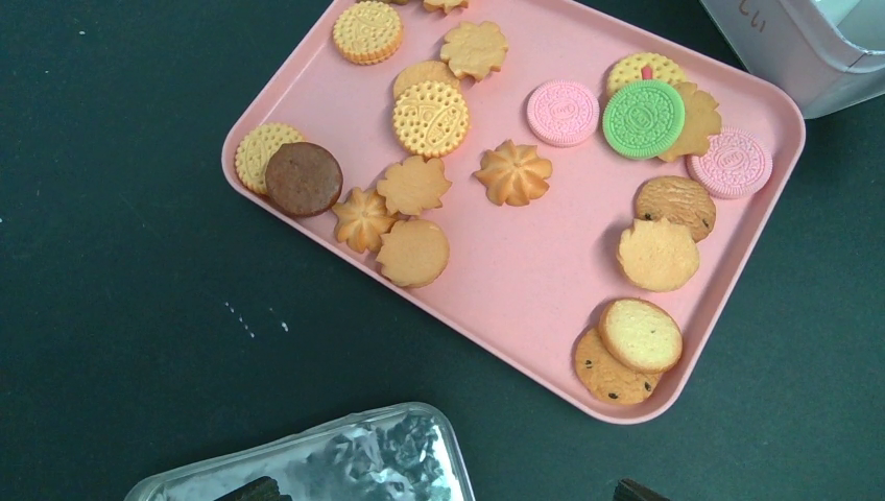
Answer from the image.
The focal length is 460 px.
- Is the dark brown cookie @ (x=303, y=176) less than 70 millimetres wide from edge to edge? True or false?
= true
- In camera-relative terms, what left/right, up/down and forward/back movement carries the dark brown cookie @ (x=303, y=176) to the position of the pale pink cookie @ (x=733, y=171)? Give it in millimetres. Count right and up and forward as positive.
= [+246, +2, -9]
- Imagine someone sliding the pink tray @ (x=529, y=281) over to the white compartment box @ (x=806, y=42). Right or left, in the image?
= right
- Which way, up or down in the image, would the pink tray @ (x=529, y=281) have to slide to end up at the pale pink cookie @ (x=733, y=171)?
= up
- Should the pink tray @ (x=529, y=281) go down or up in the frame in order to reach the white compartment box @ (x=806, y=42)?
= up
